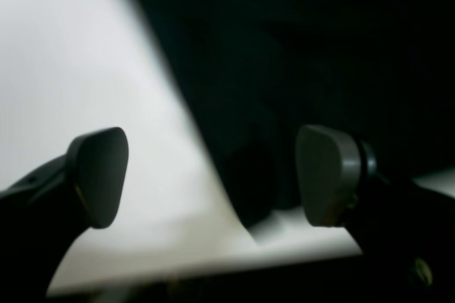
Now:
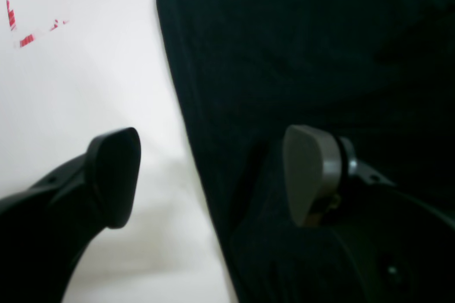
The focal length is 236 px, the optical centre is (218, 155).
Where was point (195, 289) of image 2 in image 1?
[141, 176]
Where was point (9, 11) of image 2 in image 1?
out of view
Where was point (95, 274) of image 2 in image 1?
hidden
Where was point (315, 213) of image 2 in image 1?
on the gripper
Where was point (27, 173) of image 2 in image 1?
out of view
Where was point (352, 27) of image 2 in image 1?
out of view
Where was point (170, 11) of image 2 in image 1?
out of view
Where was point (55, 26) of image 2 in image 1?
out of view
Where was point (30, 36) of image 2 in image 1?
out of view
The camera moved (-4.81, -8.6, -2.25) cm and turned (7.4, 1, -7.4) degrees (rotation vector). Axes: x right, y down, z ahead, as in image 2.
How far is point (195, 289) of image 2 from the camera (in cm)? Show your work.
In image 1: (141, 176)
Lens distortion: small
Without the rotation = (141, 176) rotated by (-7.4, -1, 7.4) degrees = (131, 197)
Shift in y = 197 - 289 = -92 px
Pixels from centre = 197 - 155 = 42 px
Depth = (focal length * move down - pixels from centre * move ahead) / shift = (236 * (-8.6) - 42 * (-2.25)) / (-92) = (-2029.6 - (-94.5)) / (-92) = -1935.1 / (-92) = 21.0 cm
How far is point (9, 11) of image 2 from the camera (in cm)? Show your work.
In image 1: out of view, so can't triangulate
Estimated depth ≈ 28.7 cm
